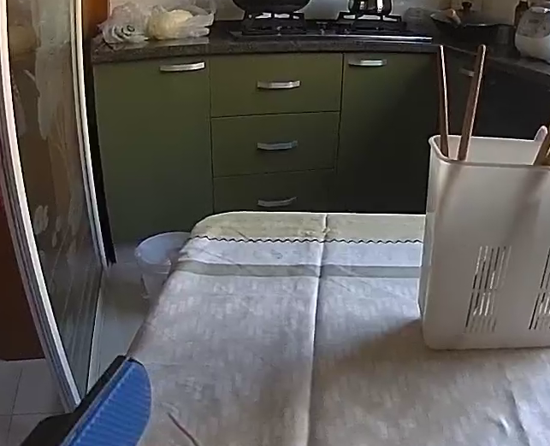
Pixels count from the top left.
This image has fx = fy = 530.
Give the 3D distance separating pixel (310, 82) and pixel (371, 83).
0.8 feet
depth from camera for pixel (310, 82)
5.9 feet
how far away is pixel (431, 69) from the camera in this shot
6.1 feet
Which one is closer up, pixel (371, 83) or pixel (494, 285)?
Pixel (494, 285)
